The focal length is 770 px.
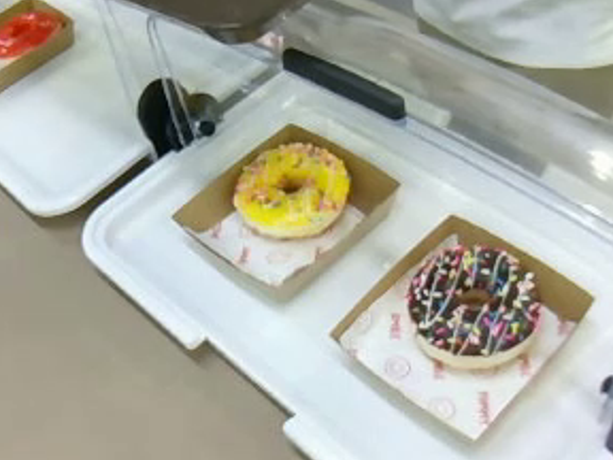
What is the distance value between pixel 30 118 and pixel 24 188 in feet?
0.462

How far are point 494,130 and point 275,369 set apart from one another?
236 mm

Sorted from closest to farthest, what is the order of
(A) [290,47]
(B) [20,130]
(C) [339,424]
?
(A) [290,47], (C) [339,424], (B) [20,130]

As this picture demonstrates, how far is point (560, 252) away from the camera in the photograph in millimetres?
577

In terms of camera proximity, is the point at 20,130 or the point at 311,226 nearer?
the point at 311,226

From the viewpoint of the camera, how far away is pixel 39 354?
597 millimetres

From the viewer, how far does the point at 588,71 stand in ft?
2.933

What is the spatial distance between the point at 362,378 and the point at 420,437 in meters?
0.062

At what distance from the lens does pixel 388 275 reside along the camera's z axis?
55.2 centimetres

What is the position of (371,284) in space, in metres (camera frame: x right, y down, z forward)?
(0.049, 0.040, 0.580)

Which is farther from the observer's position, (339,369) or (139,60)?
(139,60)

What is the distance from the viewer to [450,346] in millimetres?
506

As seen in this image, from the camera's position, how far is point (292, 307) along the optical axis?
578 mm

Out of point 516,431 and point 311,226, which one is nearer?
point 516,431

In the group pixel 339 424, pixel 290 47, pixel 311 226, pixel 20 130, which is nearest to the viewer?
pixel 290 47

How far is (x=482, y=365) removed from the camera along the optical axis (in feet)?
1.645

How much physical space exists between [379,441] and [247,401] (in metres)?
0.103

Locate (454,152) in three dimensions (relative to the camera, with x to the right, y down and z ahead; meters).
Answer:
(0.081, -0.043, 0.416)

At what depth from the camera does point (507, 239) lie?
1.948 ft

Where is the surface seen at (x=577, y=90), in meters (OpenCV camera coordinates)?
(0.339, -0.177, 0.914)

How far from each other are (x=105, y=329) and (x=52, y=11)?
0.487 meters

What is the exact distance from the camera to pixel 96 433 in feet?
1.776

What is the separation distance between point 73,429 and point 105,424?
0.026 meters
